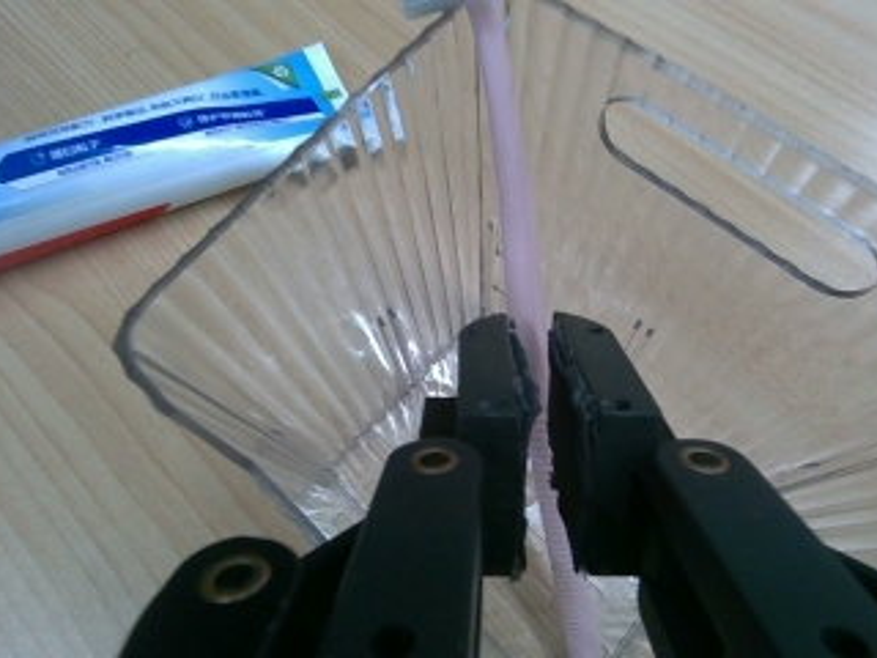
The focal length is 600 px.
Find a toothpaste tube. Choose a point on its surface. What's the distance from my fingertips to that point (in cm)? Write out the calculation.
Where the fingertips would meet: pixel (525, 363), depth ≈ 11.2 cm
Toothpaste tube: pixel (53, 187), depth ≈ 19.4 cm
Ahead = object depth − fingertip depth = 19.4 − 11.2 = 8.2 cm
Right of the fingertips ≈ -14.9 cm
Down from the fingertips ≈ -5.3 cm
Total distance = √(ahead² + right² + down²) = √(8.2² + (-14.9)² + (-5.3)²) = 17.8 cm
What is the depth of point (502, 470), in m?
0.077
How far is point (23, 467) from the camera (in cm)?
18.4
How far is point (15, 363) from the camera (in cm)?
19.8
